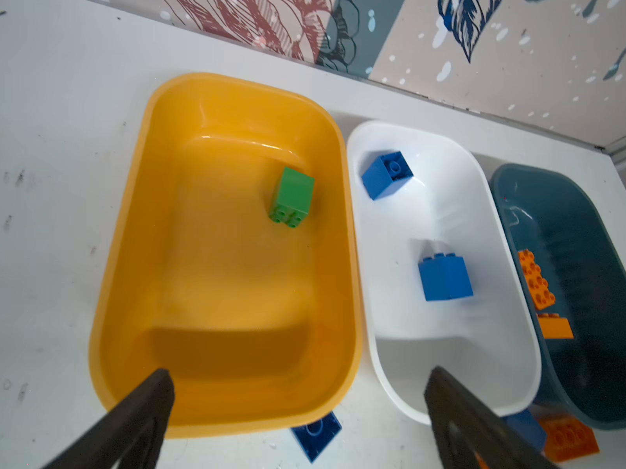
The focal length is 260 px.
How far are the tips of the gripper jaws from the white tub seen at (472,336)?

Approximately 259 mm

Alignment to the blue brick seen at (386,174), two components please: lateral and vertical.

Right: 95 mm and up: 12 mm

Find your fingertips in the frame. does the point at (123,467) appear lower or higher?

Lower

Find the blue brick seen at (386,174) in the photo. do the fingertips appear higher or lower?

Lower

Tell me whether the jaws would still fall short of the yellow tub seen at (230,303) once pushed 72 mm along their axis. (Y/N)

Y

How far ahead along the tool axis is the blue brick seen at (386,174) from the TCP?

Approximately 205 mm

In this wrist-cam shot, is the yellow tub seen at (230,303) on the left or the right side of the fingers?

Left

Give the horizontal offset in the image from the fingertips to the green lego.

Left: 4 mm

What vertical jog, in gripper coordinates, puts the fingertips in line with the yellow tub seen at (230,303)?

Down: 67 mm

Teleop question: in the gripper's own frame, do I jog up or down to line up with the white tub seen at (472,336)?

Down

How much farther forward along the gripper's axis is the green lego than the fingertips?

Approximately 160 mm

